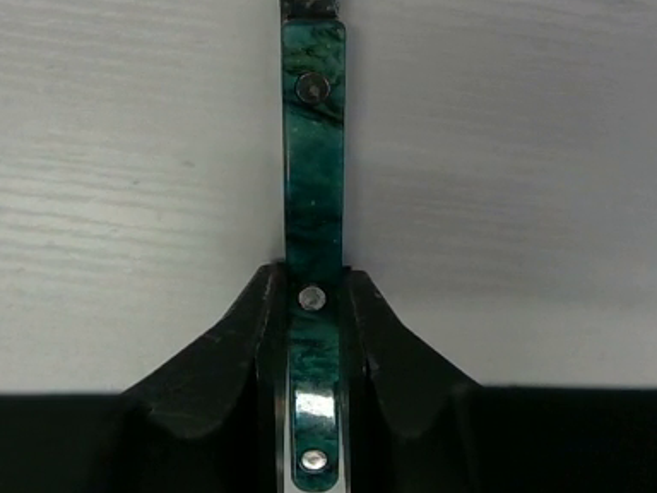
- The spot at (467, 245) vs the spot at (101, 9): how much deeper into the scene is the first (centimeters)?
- Around 2.9 centimeters.
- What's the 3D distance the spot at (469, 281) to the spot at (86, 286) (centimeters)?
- Around 8.6 centimeters.
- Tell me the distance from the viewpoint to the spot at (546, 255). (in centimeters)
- Around 15.3 centimeters.
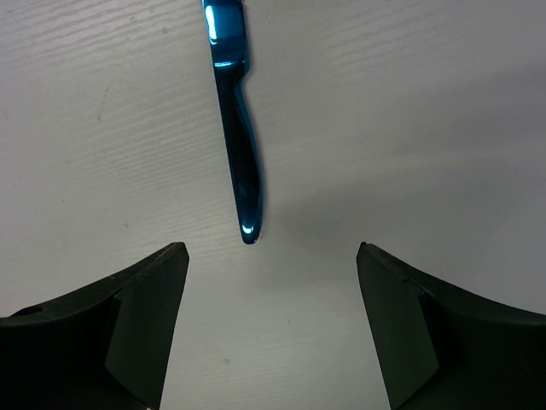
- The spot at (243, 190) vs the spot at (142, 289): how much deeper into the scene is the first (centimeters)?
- Around 10.0 centimeters.
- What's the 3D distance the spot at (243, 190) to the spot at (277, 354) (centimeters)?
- Around 13.4 centimeters.
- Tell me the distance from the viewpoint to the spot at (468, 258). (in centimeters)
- Around 21.0 centimeters.
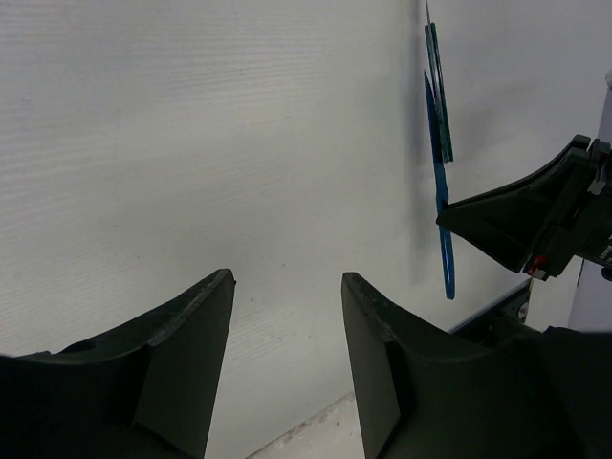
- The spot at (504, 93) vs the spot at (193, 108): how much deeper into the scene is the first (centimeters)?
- Around 17.5 centimeters.
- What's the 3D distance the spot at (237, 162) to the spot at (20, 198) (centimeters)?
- Around 13.2 centimeters.
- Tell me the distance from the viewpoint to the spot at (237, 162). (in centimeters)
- Around 27.1 centimeters.
